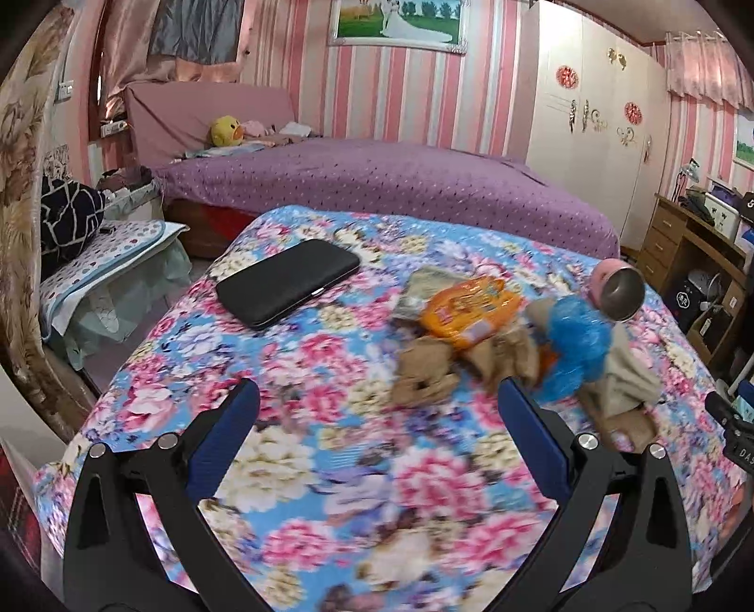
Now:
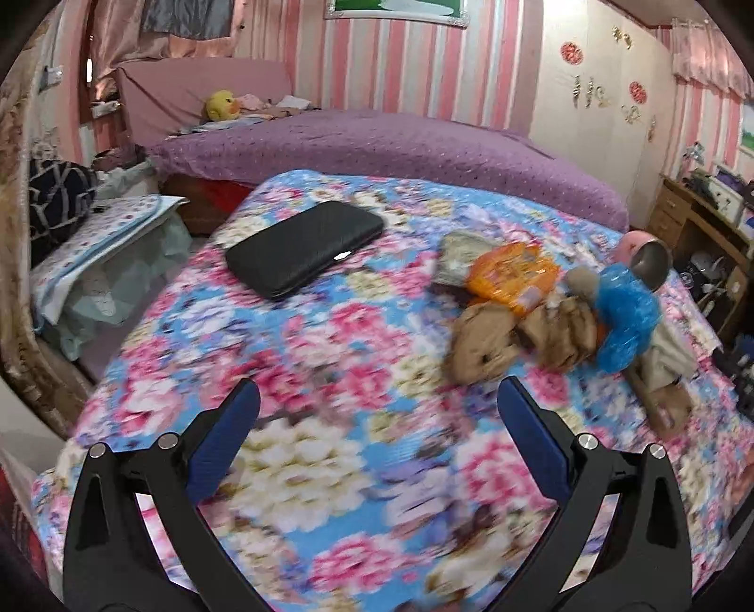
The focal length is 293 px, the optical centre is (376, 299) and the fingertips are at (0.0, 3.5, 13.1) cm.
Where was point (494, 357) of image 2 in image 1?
[432, 383]
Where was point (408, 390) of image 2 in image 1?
[358, 409]
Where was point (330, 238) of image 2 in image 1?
[309, 275]
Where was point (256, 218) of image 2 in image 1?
[246, 253]
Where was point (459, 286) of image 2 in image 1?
[415, 321]
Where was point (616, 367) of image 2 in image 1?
[557, 395]
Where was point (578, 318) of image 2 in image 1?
[521, 349]
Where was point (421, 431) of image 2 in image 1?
[364, 443]
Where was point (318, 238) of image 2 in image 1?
[298, 275]
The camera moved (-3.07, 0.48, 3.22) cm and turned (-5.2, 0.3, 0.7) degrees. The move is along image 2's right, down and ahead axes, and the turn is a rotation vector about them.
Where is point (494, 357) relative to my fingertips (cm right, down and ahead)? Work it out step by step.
Same point in image 1: (432, 383)
Lens distortion: too large to triangulate
Depth ≈ 15.1 cm
Right of the camera ≈ 6.5 cm
Down from the camera ≈ 3.2 cm
From the fingertips = (right, down, depth) - fingertips = (6.5, 3.2, 15.1) - (0.0, 3.5, 13.1) = (6.5, -0.3, 2.0) cm
Between the fingers? no
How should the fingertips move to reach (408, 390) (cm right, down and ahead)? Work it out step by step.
Same point in image 1: (358, 409)
Lens distortion: small
Corrected for the turn = (358, 409) rotated by (5.2, -0.3, -0.7) degrees = (358, 380)
Disparity in x = 358 - 408 = -50 px
Pixels from centre = 358 - 376 = -18 px
Depth = (focal length * move right - pixels from centre * move ahead) / disparity = (293 * (-3.07) - (-18) * 3.22) / (-50) = (-899.51 - (-57.96)) / (-50) = -841.55 / (-50) = 16.8 cm
Right of the camera ≈ 1.9 cm
Down from the camera ≈ 5.5 cm
From the fingertips = (right, down, depth) - fingertips = (1.9, 5.5, 16.8) - (0.0, 3.5, 13.1) = (1.9, 2.0, 3.7) cm
Between the fingers? no
